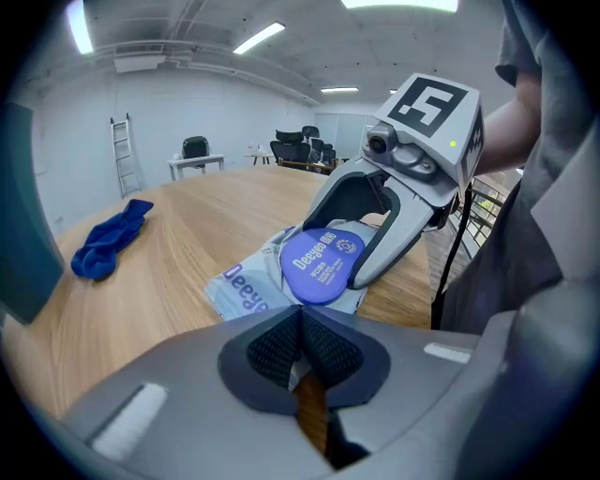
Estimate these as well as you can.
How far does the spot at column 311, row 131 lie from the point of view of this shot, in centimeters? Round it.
About 194cm.
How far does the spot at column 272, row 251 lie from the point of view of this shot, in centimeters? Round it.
About 12cm.
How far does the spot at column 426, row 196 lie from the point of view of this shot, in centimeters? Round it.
About 8cm.
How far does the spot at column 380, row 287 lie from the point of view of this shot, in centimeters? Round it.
About 13cm.
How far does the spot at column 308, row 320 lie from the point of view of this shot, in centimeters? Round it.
About 9cm.
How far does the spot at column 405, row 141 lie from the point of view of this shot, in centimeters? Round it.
About 9cm.
